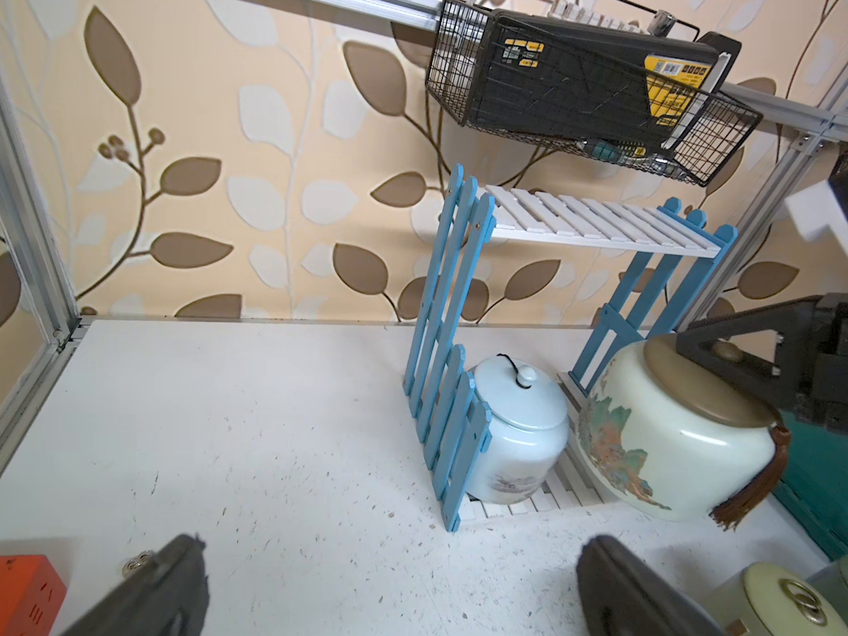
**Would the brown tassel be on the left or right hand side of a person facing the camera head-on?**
left

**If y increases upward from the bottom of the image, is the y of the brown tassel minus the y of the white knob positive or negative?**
negative

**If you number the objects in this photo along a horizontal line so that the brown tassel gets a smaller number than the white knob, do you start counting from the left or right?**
right

